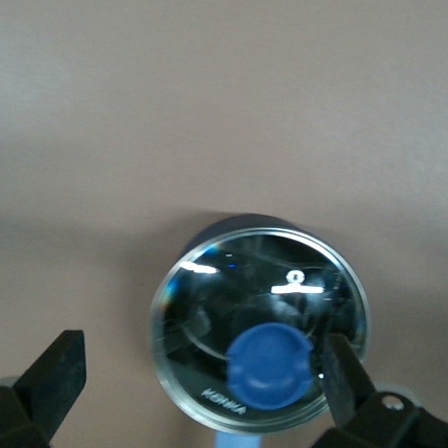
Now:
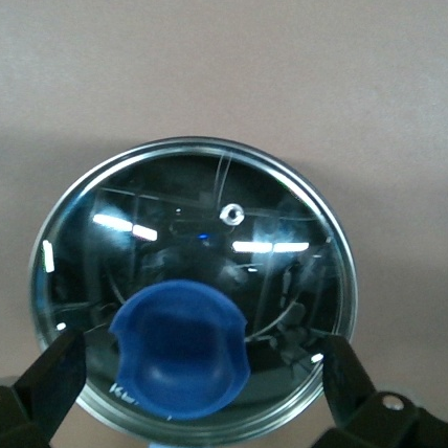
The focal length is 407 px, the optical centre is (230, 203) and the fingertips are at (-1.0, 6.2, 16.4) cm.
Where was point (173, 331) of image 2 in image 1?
[266, 354]
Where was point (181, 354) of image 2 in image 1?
[269, 368]
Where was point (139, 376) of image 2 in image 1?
[243, 383]
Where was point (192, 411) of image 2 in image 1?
[276, 404]
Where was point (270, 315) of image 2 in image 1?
[319, 342]
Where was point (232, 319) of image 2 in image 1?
[303, 347]
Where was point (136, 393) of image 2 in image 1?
[242, 393]
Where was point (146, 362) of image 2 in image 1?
[247, 374]
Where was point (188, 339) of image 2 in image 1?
[275, 359]
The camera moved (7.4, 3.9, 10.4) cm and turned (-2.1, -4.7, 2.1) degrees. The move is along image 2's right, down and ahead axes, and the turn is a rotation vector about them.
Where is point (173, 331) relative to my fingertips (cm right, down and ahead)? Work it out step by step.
In image 1: (266, 354)
Lens distortion: small
With the camera's turn undone = (266, 354) rotated by (2.1, 4.7, -2.1) degrees = (305, 337)
Shift in x = 305 - 173 = 132 px
Pixels from centre = 305 - 230 = 75 px
Depth = (focal length * move right - pixels from centre * move ahead) / shift = (407 * 7.4 - 75 * 10.4) / 132 = (3011.8 - 780) / 132 = 2231.8 / 132 = 16.9 cm
Right of the camera = (x - centre x) * depth / focal length = (173 - 230) * 16.9 / 407 = -2.4 cm
Down from the camera = (y - centre y) * depth / focal length = (331 - 203) * 16.9 / 407 = 5.3 cm
Offset = (right, down, depth) - fingertips = (-2.4, 5.3, 16.9) - (-1.0, 6.2, 16.4) = (-1.4, -0.9, 0.5) cm
If I closed now, would that point be between the fingertips? maybe
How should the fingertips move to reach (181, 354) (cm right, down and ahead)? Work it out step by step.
In image 1: (269, 368)
Lens distortion: small
With the camera's turn undone = (269, 368) rotated by (2.1, 4.7, -2.1) degrees = (308, 351)
Shift in x = 308 - 181 = 127 px
Pixels from centre = 308 - 230 = 78 px
Depth = (focal length * move right - pixels from centre * move ahead) / shift = (407 * 7.4 - 78 * 10.4) / 127 = (3011.8 - 811.2) / 127 = 2200.6 / 127 = 17.3 cm
Right of the camera = (x - centre x) * depth / focal length = (181 - 230) * 17.3 / 407 = -2.1 cm
Down from the camera = (y - centre y) * depth / focal length = (354 - 203) * 17.3 / 407 = 6.4 cm
Offset = (right, down, depth) - fingertips = (-2.1, 6.4, 17.3) - (-1.0, 6.2, 16.4) = (-1.1, 0.2, 0.9) cm
If I closed now, would that point be between the fingertips? maybe
